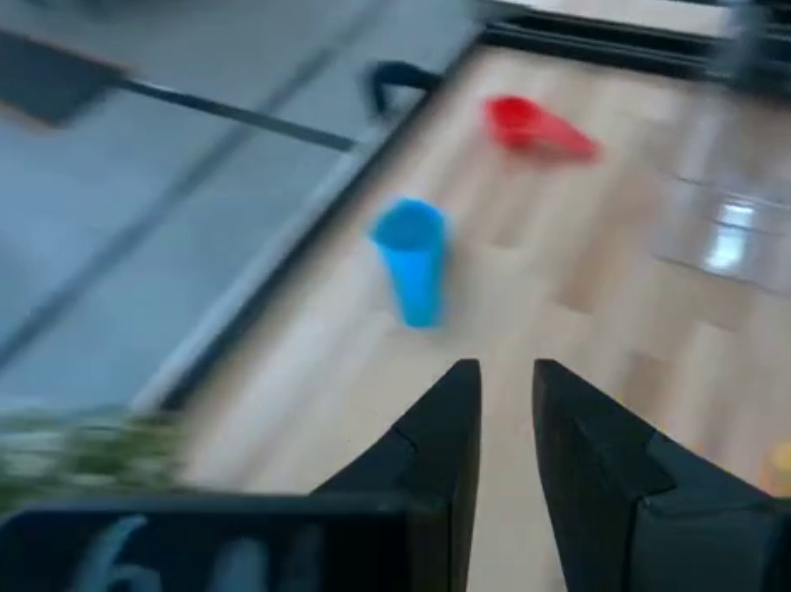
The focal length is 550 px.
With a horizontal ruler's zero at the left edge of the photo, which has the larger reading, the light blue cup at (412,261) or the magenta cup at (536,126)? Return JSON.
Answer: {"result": "the magenta cup"}
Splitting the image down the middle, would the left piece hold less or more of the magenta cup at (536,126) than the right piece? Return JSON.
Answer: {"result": "less"}
